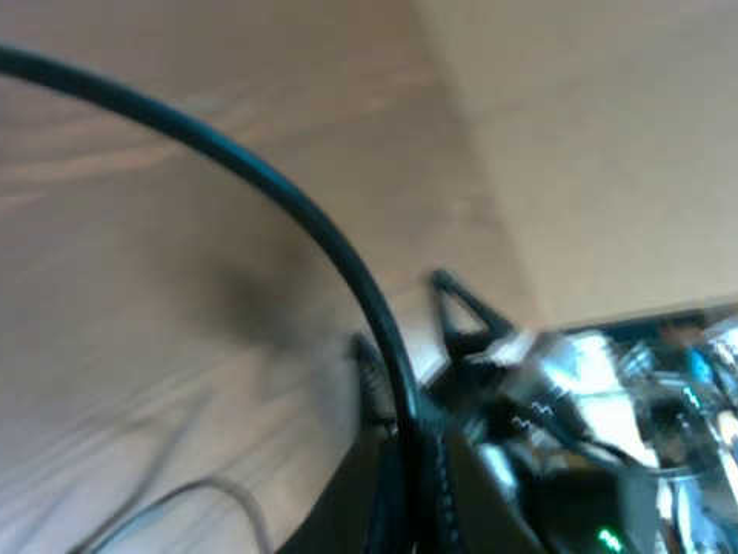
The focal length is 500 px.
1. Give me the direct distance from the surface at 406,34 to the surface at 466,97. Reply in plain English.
Close to 5.5 in.
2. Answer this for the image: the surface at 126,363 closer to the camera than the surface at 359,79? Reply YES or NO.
YES
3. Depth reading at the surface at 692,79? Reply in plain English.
Estimated at 24.6 in.
